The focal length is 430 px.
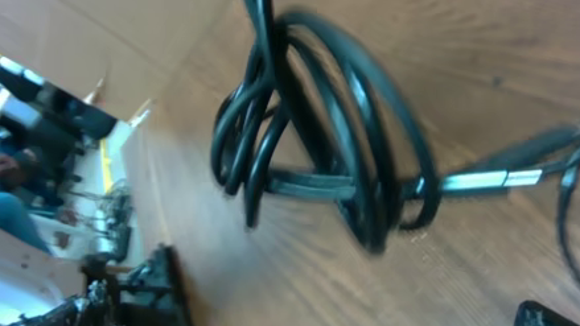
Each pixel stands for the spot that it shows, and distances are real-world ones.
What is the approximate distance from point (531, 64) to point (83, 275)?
0.480 metres

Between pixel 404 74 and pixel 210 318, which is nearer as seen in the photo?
pixel 404 74

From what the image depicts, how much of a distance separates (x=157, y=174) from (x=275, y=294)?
1.355 feet

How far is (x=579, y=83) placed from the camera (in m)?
0.339

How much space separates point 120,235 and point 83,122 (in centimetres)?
132.1

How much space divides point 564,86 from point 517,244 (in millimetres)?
142

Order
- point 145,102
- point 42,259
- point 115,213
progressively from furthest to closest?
point 115,213 > point 145,102 > point 42,259

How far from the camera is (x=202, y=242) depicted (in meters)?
0.608

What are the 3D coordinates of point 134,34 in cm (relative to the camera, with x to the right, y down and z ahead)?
(-31.0, -25.6, 87.2)

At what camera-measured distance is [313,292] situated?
43.5 centimetres

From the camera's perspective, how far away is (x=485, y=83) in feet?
1.315

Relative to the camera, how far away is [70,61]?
852mm

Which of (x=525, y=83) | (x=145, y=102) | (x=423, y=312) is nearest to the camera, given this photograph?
(x=423, y=312)

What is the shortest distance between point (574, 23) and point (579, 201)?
169 mm

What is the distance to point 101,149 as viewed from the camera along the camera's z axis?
3751 mm

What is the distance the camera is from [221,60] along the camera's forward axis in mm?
823

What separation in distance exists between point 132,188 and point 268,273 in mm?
456

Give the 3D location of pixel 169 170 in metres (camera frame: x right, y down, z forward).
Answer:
(-0.210, 0.014, 0.767)

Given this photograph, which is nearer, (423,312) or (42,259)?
(423,312)

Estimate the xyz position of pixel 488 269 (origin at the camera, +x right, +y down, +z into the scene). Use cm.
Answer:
(15.6, 8.4, 32.7)

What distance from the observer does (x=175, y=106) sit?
34.37 inches

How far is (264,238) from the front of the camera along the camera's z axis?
521mm
